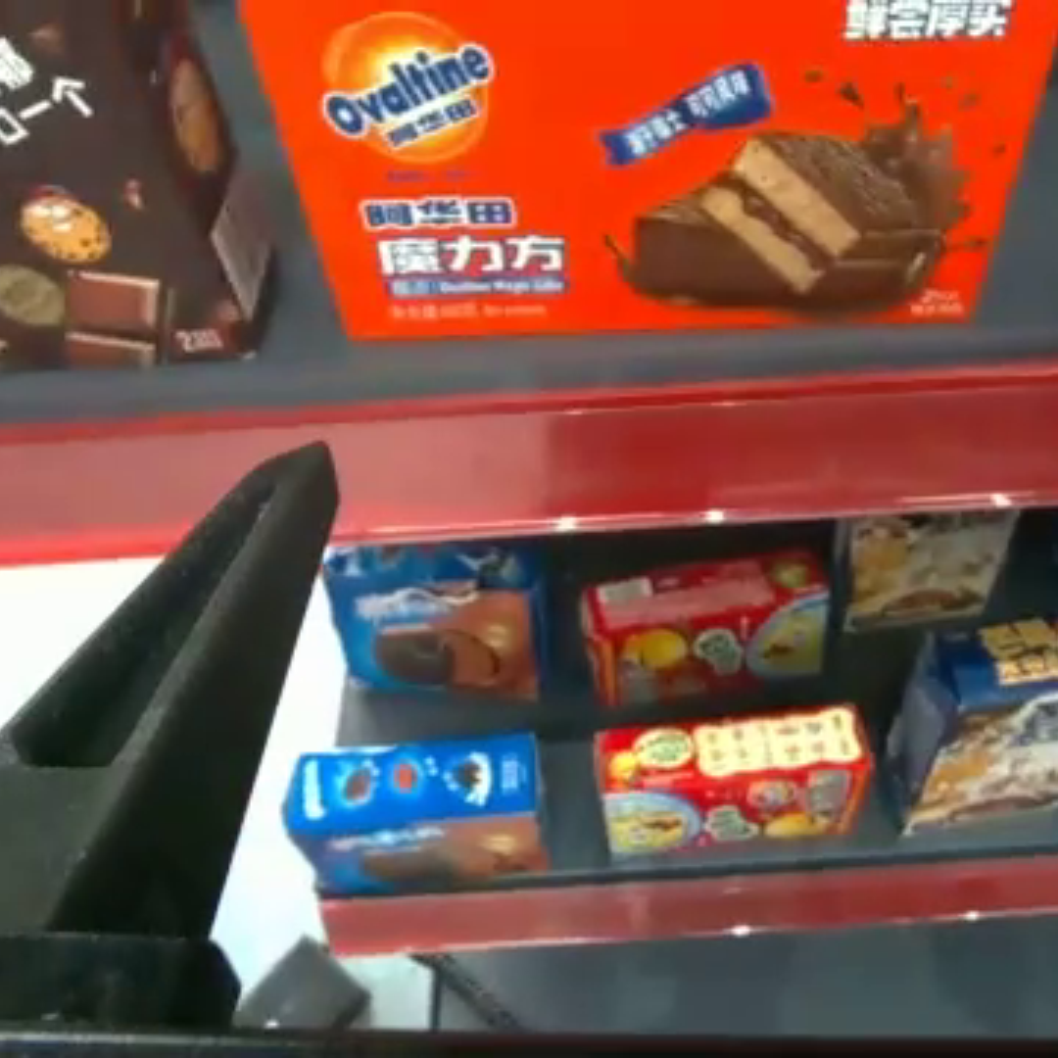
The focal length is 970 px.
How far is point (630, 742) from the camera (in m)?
0.508
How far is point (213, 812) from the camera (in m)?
0.094
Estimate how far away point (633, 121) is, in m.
0.198
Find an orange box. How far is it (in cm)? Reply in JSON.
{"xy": [659, 163], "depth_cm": 20.6}
